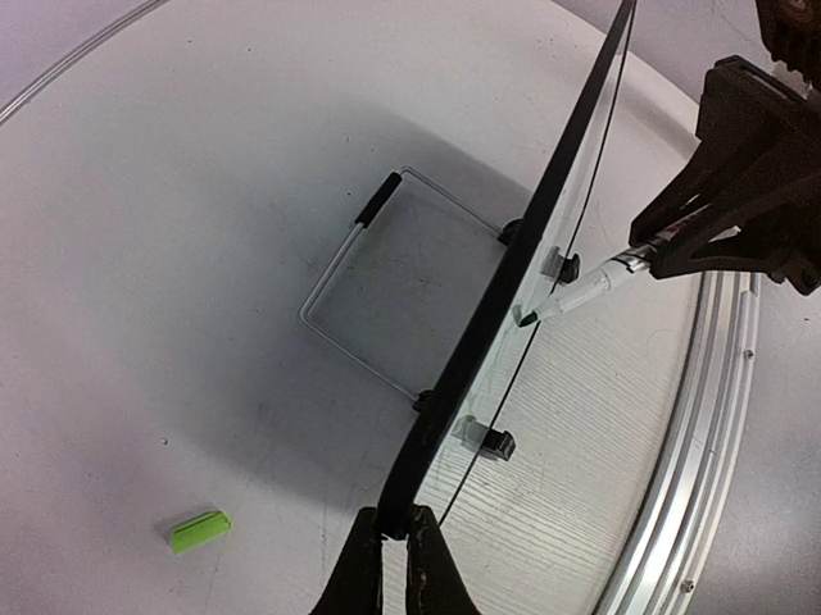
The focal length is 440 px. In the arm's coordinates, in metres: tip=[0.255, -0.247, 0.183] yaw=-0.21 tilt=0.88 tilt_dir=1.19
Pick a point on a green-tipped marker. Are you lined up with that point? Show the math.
Green-tipped marker: at (212, 524)
Where the gripper would land if it went straight down: (343, 495)
Error right in the image ~ -0.083 m
Error up in the image ~ -0.026 m
Image right, in the arm's axes = (cos(yaw), sin(yaw)) = (cos(-0.21), sin(-0.21)) = (0.978, -0.208)
Image up, in the arm's axes = (-sin(yaw), cos(yaw)) = (0.208, 0.978)
Move = error right * image right + error up * image up = -0.083 * (0.978, -0.208) + (-0.026) * (0.208, 0.978) = (-0.087, -0.008) m
Goal = tip + move = (0.255, -0.247) + (-0.087, -0.008) = (0.168, -0.255) m
Distance to move = sqrt((-0.087)**2 + (-0.008)**2) = 0.087 m
Lined up (within 0.02 m)? 0.087 >= 0.02, so no
